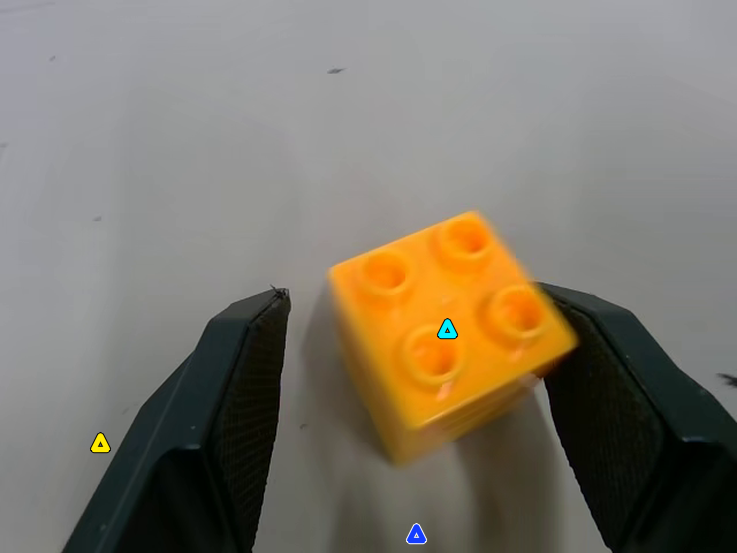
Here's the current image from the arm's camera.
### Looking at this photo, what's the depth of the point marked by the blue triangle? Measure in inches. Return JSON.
{"result_in": 3.6}

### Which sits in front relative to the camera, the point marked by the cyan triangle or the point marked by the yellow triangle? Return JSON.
{"result": "point marked by the cyan triangle"}

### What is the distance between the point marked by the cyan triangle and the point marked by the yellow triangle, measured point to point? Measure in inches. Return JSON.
{"result_in": 3.2}

